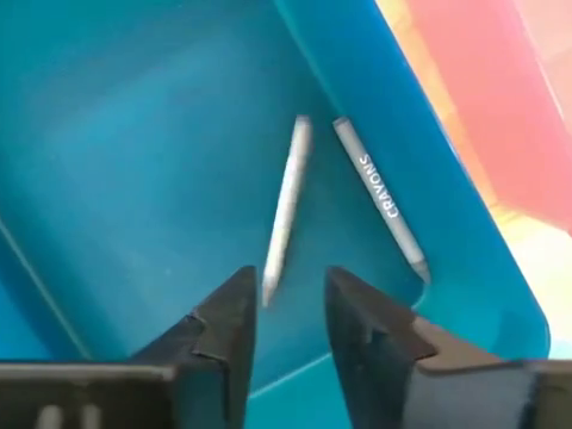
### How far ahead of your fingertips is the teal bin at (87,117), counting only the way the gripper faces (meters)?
About 0.091 meters.

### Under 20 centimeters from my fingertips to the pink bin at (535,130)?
Yep

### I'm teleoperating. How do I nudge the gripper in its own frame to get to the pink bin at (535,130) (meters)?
Go 0.085 meters to the right, 0.039 meters up and 0.039 meters forward.

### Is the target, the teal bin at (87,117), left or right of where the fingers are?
The teal bin at (87,117)? left.

